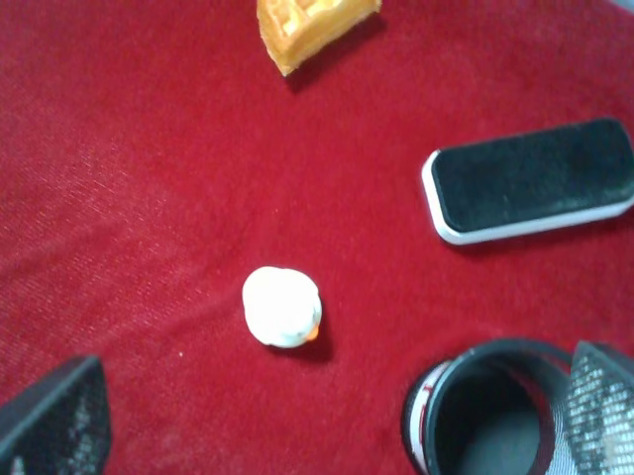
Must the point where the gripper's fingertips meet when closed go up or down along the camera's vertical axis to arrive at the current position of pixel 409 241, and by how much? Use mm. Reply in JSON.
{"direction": "up", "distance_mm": 30}

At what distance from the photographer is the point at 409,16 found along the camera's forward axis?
17.11 inches

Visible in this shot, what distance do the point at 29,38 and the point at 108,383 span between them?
0.25 metres

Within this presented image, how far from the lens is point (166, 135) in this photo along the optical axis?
16.04 inches

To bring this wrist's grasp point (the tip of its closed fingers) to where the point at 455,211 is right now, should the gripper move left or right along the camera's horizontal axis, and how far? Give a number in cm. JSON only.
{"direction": "right", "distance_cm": 8.0}

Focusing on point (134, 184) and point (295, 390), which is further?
point (134, 184)

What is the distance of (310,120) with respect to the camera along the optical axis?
41.2 centimetres

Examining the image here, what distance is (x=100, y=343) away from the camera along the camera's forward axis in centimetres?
37.2

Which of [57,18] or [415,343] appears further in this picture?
[57,18]

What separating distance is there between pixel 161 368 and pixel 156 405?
0.071 feet

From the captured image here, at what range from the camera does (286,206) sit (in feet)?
1.30

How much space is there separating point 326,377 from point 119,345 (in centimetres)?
13.0

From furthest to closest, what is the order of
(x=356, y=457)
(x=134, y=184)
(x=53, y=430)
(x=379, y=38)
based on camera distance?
(x=379, y=38) > (x=134, y=184) > (x=356, y=457) > (x=53, y=430)

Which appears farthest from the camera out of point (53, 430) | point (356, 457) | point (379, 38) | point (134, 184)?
point (379, 38)

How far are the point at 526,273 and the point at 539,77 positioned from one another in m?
0.14

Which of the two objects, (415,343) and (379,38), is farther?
(379,38)

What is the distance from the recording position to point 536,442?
35.3cm

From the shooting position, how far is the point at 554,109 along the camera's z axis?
417 millimetres

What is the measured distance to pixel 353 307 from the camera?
0.38 metres

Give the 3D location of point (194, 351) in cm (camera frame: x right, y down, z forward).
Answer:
(-7.5, 6.9, 37.2)

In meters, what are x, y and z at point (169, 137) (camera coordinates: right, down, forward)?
(-0.099, -0.070, 0.407)

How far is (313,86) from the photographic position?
41.8cm

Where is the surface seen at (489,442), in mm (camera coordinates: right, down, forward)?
(102, 119, 353)

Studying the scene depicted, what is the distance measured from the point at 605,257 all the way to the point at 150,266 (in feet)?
0.96

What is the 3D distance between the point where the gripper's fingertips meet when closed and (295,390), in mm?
255

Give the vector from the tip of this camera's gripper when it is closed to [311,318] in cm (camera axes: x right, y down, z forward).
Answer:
(-0.7, 1.4, 22.0)

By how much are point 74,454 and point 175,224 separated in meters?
0.29
